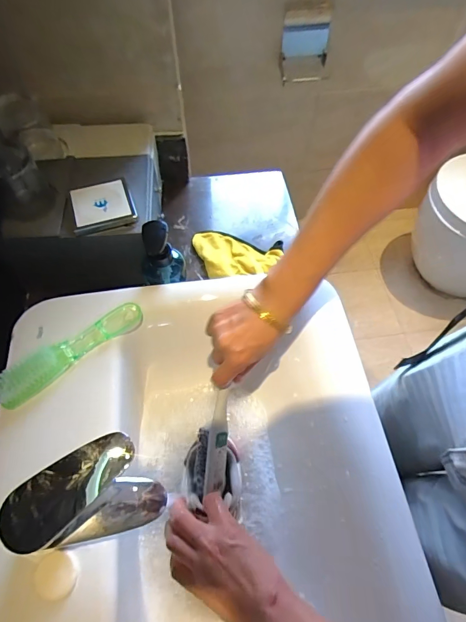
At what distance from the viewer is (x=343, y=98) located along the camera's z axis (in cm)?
109.9

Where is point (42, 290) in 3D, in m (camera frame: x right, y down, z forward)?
(-0.324, -0.035, 0.618)

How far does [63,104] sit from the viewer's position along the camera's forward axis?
599mm

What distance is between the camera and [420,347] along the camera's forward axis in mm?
1325

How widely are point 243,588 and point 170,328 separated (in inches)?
12.96

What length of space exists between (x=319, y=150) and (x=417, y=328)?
739mm

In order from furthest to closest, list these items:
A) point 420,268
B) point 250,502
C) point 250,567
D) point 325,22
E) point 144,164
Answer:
point 420,268 > point 325,22 > point 144,164 > point 250,502 > point 250,567

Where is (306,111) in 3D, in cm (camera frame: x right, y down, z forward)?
(22.6, -60.7, 110.9)

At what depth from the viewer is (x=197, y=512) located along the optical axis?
380mm

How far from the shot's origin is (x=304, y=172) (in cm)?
129.4

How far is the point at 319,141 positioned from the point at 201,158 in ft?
1.308

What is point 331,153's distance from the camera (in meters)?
1.263

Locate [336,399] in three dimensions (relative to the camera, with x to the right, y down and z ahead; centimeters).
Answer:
(12.5, 10.7, 44.0)

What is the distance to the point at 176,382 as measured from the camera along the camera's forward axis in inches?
20.98

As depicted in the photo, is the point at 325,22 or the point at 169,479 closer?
the point at 169,479

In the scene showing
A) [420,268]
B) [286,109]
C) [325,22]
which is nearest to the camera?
[325,22]

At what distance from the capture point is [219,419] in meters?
0.417

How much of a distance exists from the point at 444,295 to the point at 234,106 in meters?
1.033

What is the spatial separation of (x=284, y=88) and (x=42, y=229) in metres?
0.839

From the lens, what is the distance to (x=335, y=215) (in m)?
0.341

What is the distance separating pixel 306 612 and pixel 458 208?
1.023 metres

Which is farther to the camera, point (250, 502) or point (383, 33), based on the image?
point (383, 33)

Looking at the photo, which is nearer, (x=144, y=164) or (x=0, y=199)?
(x=0, y=199)
